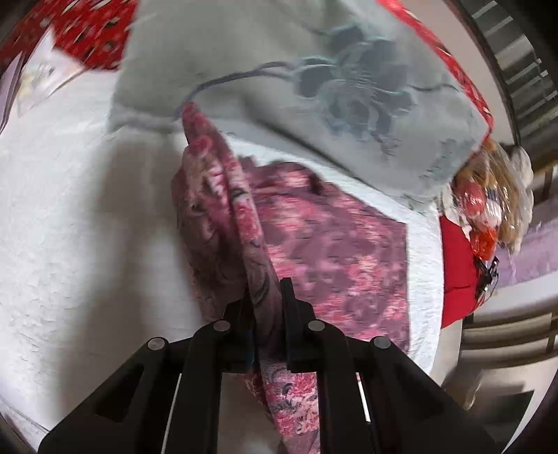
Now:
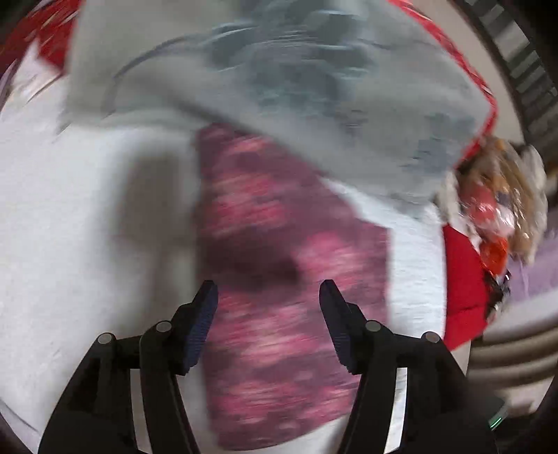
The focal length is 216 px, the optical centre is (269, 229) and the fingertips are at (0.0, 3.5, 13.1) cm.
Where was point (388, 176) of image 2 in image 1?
[408, 184]
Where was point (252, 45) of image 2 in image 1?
[333, 81]
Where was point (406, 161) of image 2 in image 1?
[422, 173]
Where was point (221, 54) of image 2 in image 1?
[308, 84]
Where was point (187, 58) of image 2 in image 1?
[279, 83]
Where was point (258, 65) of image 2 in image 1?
[335, 99]
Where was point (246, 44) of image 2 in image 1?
[328, 79]
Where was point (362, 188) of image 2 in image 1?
[386, 191]
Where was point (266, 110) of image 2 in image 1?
[334, 134]
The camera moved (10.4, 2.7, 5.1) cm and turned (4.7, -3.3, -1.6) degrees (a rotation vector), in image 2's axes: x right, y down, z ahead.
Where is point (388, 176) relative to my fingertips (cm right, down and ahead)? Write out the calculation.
In image 1: (408, 184)
Lens distortion: too large to triangulate
Estimated depth ≈ 27.9 cm
Right of the camera ≈ 17.7 cm
Down from the camera ≈ -7.9 cm
Offset = (right, down, depth) − fingertips = (17.7, -7.9, 27.9) − (0.0, 3.5, 13.1) = (17.7, -11.4, 14.8) cm
Would closing now pinch that exact spot? no
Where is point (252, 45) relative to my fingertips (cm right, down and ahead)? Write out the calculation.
In image 1: (333, 81)
Lens distortion: too large to triangulate
Estimated depth ≈ 15.1 cm
Right of the camera ≈ -1.7 cm
Down from the camera ≈ -17.8 cm
Offset = (right, down, depth) − fingertips = (-1.7, -17.8, 15.1) − (0.0, 3.5, 13.1) = (-1.7, -21.3, 2.0) cm
Would closing now pinch that exact spot? no
